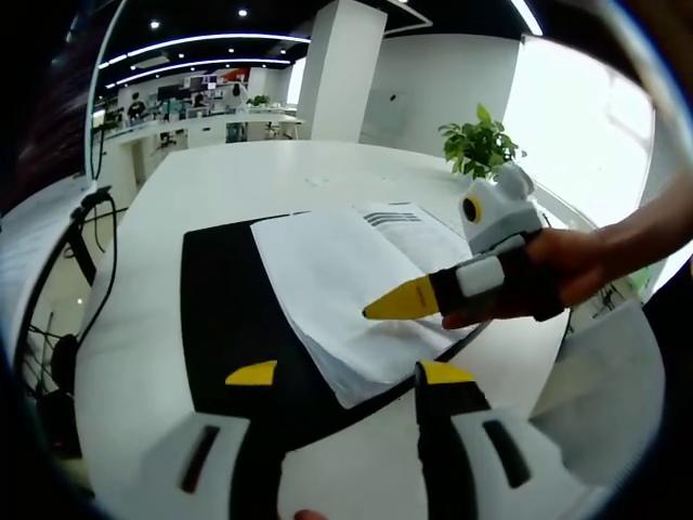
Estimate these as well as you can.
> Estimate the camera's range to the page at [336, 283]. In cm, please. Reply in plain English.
From where the picture was taken, the page at [336, 283] is about 26.4 cm away.
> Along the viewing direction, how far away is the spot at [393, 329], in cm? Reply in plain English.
The spot at [393, 329] is at a depth of 22.3 cm.
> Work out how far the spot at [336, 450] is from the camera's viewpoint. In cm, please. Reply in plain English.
From where the picture was taken, the spot at [336, 450] is about 12.7 cm away.
